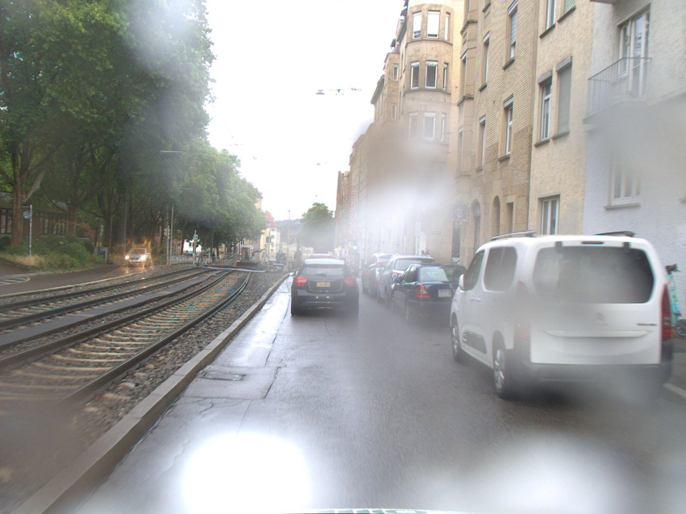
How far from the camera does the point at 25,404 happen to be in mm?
6925

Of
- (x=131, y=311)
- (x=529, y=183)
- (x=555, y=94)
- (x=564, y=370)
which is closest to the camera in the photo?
(x=564, y=370)

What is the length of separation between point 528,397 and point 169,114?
40.4 metres

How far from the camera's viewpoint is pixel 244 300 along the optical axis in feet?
72.4

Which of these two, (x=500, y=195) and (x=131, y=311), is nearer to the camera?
(x=131, y=311)

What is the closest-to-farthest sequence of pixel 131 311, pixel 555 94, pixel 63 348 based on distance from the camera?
pixel 63 348
pixel 131 311
pixel 555 94

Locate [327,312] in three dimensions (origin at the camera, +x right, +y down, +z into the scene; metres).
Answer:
(-0.39, 1.32, 17.33)

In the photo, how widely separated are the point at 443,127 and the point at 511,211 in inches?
946

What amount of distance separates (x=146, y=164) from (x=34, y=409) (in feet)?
184

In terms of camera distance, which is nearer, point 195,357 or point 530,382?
point 530,382

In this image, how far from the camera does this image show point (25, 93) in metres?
38.8

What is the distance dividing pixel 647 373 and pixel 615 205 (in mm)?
9448

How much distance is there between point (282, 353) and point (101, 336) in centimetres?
371

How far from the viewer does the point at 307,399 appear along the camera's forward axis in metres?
7.35

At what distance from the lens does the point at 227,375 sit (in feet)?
28.7

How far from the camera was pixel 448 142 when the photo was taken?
47.7 meters

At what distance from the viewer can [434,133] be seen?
155ft

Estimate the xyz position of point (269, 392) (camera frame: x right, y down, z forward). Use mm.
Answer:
(-849, 1481, 7953)

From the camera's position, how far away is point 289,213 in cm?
6051

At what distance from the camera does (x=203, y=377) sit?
852 centimetres

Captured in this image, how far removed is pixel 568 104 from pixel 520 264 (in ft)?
44.0

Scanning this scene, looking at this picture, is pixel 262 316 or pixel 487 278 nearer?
pixel 487 278

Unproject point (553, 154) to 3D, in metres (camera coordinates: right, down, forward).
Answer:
(6.11, -2.83, 20.19)
